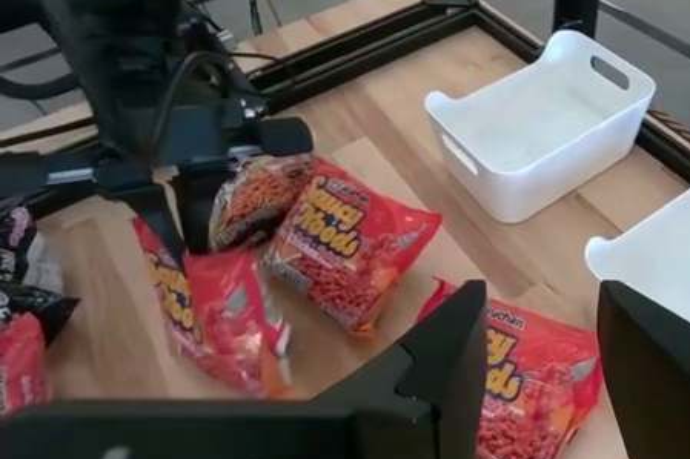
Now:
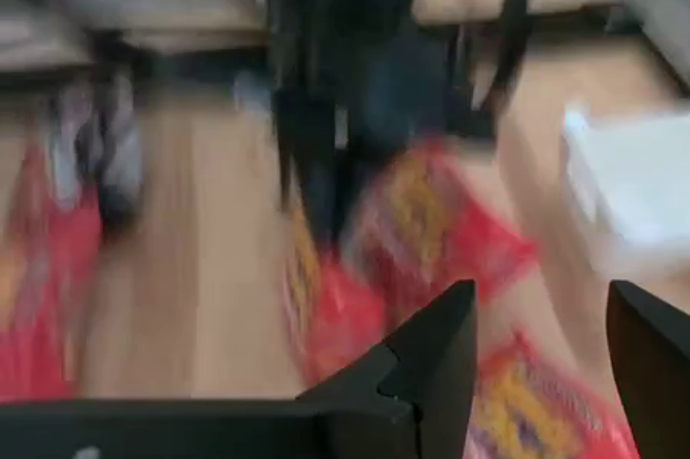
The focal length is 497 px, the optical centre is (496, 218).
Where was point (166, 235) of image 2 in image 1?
[106, 318]
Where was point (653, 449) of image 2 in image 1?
on the gripper
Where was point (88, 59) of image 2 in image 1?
out of view
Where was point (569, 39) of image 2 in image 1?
[417, 35]
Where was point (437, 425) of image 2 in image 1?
on the gripper
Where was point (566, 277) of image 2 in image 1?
[473, 229]
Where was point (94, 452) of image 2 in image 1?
on the gripper
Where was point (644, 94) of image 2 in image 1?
[495, 62]
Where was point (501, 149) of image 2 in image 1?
[387, 146]
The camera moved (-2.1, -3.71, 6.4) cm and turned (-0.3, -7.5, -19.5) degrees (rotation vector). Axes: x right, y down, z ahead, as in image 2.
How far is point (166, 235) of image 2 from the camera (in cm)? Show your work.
In image 1: (106, 318)
Lens distortion: too large to triangulate
Estimated depth ~ 39.1 cm
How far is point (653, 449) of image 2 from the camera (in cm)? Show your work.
In image 1: it moves with the camera, so can't triangulate
Estimated depth ~ 8.1 cm
